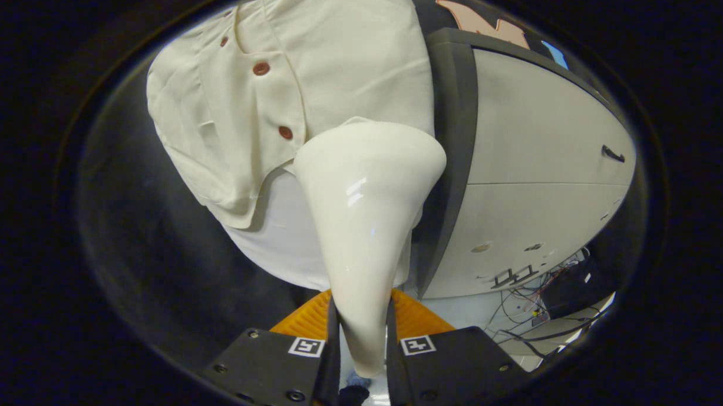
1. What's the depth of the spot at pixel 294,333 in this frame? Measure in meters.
0.070 metres
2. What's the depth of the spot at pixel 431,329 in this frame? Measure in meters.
0.072 metres
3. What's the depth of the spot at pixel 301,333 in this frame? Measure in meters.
0.072 metres
